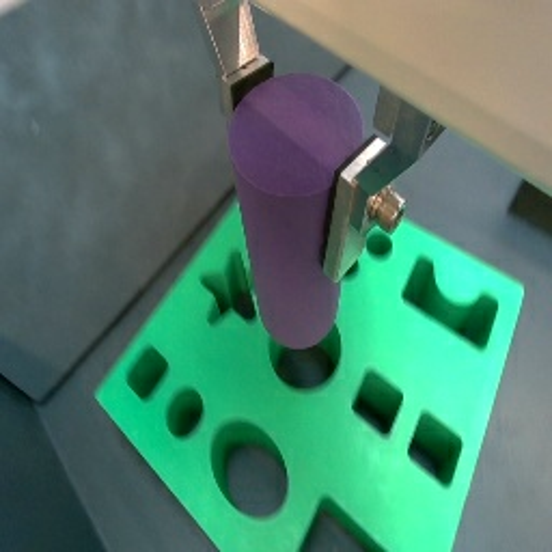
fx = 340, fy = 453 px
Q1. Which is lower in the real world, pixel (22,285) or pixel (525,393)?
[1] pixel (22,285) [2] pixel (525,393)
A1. [2]

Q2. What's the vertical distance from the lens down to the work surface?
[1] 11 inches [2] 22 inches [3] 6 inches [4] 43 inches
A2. [1]

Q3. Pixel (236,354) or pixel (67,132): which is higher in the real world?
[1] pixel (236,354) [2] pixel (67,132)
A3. [2]

